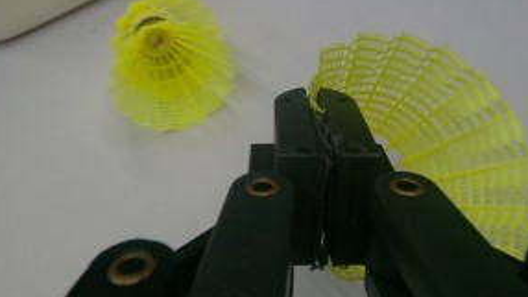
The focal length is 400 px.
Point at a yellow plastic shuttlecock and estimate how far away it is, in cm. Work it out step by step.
Pixel: (174, 69)
Edge pixels: (115, 60), (229, 60)
Size in pixels = 229 − 115 = 114 px
Physical size ≈ 6.7 cm
Distance = focal length × physical size ÷ size in pixels = 400 × 6.7 ÷ 114 = 23.5 cm
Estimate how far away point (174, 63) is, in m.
0.25
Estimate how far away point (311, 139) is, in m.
0.09
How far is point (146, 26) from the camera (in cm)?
23.5
